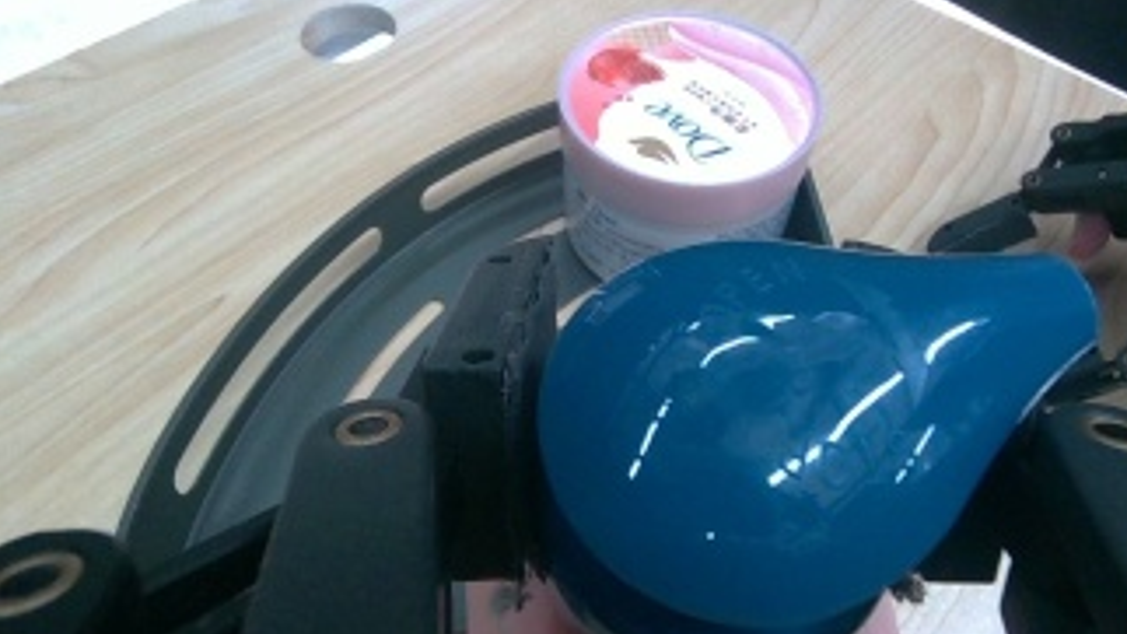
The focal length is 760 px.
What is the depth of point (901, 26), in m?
0.429
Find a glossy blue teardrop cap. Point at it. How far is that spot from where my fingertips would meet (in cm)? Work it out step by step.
Where the fingertips would meet: pixel (691, 327), depth ≈ 11.4 cm
Glossy blue teardrop cap: pixel (789, 394), depth ≈ 7.3 cm
Forward = object depth − fingertip depth = 7.3 − 11.4 = -4.1 cm
Right of the fingertips ≈ 0.6 cm
Down from the fingertips ≈ 0.4 cm
Straight-line distance = √(forward² + right² + down²) = √((-4.1)² + 0.6² + 0.4²) = 4.2 cm
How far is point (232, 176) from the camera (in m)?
0.337
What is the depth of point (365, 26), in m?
0.420
